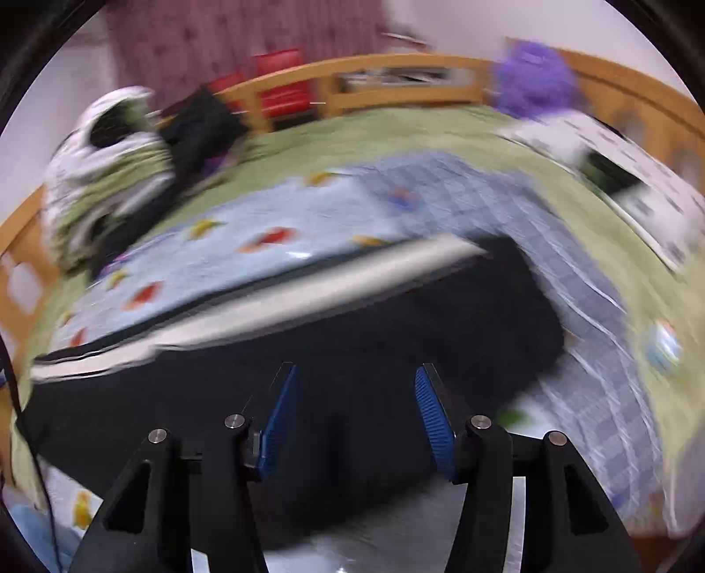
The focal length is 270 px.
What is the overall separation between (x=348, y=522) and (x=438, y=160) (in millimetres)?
619

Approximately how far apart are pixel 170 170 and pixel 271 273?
569 millimetres

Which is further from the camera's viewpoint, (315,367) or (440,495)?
(315,367)

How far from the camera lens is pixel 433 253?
27.7cm

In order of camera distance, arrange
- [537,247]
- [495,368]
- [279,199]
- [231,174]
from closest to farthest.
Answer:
1. [495,368]
2. [537,247]
3. [279,199]
4. [231,174]

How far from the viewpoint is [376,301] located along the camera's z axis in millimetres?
268

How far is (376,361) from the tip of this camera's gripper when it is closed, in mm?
104

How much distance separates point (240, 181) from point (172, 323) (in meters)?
0.48

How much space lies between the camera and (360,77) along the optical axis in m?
1.31

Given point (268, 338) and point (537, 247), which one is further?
point (537, 247)

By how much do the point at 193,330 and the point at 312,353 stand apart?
0.16 metres

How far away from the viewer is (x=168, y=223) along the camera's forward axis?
56.2cm

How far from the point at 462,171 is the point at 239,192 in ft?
1.65

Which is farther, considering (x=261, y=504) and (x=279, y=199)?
(x=279, y=199)

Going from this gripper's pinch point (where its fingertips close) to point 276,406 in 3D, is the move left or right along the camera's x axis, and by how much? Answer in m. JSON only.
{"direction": "left", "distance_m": 0.029}

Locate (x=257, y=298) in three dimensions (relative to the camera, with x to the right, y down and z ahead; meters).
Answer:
(-0.113, -0.002, 0.292)

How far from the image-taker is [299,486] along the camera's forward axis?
0.568 ft

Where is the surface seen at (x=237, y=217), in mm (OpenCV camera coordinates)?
(-229, -159, 465)

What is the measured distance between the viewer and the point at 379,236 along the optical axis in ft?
1.20

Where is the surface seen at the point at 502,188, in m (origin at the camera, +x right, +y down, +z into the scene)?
(0.231, -0.179, 0.362)

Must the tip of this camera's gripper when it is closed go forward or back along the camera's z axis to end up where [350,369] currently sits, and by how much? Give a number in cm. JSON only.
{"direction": "forward", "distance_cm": 10.2}

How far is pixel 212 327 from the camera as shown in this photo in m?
0.28

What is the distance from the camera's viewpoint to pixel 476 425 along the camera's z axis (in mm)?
73

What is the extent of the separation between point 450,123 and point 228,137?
28.34 inches

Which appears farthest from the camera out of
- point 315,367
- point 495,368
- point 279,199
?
point 279,199

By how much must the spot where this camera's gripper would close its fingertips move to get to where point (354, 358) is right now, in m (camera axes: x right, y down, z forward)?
(-0.004, 0.015, 0.108)

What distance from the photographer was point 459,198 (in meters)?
0.38
